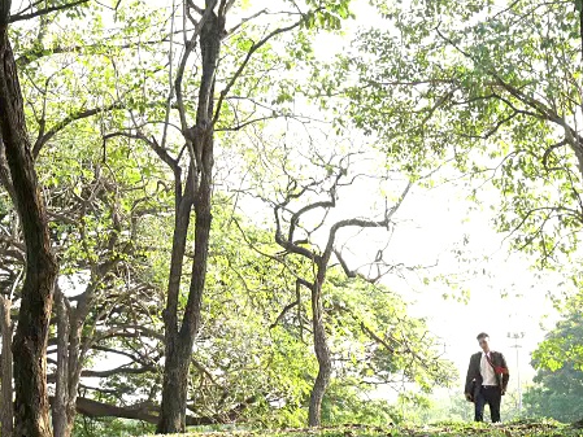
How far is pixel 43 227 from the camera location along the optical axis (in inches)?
347

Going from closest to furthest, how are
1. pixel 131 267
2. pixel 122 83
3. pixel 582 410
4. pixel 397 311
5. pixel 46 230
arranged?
pixel 46 230 < pixel 122 83 < pixel 131 267 < pixel 397 311 < pixel 582 410

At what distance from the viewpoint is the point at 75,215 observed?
67.8 ft

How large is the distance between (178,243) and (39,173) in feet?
16.3

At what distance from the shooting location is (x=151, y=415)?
2621 cm

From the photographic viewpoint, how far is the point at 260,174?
19.8m

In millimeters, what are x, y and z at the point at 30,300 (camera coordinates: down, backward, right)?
(795, -8803, -2535)

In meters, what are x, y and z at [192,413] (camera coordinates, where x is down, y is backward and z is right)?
(5.45, -25.30, -2.76)

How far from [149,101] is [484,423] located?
821 centimetres

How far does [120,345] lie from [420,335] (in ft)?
29.2

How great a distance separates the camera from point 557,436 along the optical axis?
9779mm

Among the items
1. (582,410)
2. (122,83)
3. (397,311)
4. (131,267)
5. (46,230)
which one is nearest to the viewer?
(46,230)

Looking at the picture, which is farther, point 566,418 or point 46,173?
point 566,418

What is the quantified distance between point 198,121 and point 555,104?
5671 mm

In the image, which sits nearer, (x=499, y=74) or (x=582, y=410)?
(x=499, y=74)

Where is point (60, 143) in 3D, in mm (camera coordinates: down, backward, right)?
(-1552, -18657, -4762)

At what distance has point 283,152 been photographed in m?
19.5

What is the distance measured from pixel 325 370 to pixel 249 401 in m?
4.63

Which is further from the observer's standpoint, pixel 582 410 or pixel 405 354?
pixel 582 410

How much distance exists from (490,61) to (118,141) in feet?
30.6

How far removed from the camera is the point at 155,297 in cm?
2351

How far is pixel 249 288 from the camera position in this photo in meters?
21.5

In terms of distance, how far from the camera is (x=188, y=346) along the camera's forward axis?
551 inches
